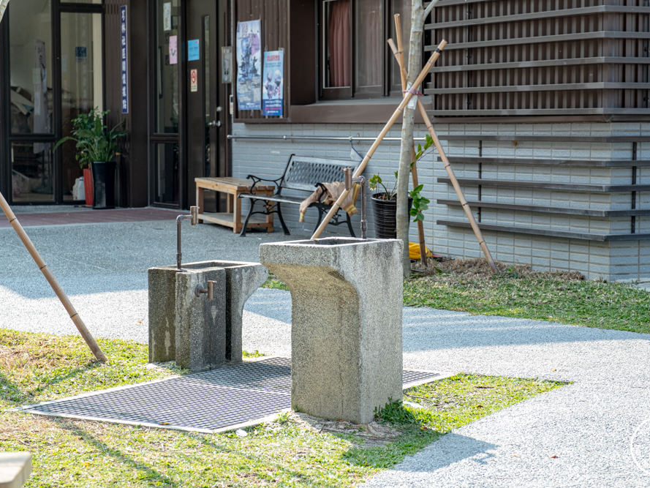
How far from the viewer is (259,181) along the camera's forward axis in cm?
1256

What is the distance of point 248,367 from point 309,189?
6.31 m

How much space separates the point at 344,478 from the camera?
378 cm

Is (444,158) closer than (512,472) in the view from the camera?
No

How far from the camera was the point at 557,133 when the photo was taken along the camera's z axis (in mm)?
9095

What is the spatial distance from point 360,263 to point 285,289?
424 centimetres

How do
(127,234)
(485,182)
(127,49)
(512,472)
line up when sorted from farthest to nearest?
(127,49) → (127,234) → (485,182) → (512,472)

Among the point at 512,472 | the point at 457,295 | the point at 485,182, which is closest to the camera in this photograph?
the point at 512,472

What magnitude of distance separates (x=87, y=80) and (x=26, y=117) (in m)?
1.14

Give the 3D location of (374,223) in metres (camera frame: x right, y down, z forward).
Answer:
(0.52, -0.21, 10.69)

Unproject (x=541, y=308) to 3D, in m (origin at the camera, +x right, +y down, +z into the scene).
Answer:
(1.59, 0.47, 7.56)

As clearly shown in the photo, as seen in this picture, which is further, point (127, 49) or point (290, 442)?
point (127, 49)

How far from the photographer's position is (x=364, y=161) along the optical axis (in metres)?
8.72

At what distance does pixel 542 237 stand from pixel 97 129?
8.57 metres

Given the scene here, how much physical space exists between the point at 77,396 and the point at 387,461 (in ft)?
5.81

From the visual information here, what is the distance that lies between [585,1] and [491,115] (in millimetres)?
1400

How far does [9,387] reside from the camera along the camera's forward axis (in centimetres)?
519

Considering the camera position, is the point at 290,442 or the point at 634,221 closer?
the point at 290,442

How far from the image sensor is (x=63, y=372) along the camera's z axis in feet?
18.1

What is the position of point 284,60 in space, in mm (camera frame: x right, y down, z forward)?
(-499, -2237, 12584)

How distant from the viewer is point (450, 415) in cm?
463

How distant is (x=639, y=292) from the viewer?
8028 mm

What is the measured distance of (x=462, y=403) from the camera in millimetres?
4876
